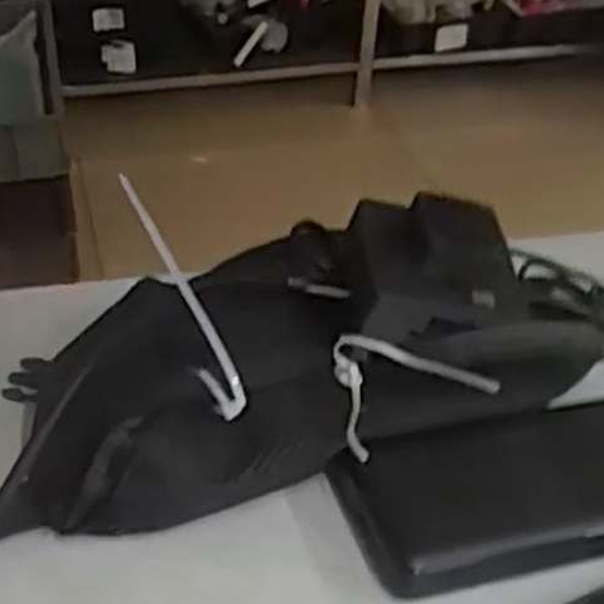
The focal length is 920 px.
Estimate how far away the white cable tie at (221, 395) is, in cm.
39.6
